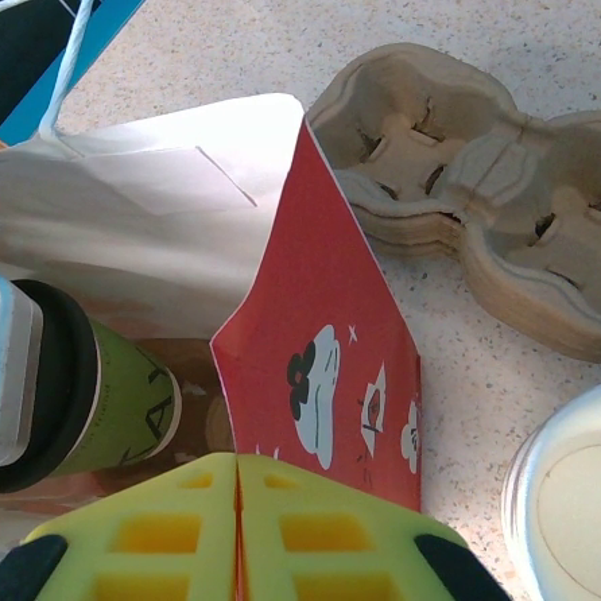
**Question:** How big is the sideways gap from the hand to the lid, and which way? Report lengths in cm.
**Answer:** Right: 14.5 cm.

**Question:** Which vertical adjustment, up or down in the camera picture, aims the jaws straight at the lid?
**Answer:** Down.

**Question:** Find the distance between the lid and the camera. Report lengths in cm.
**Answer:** 21.7 cm.

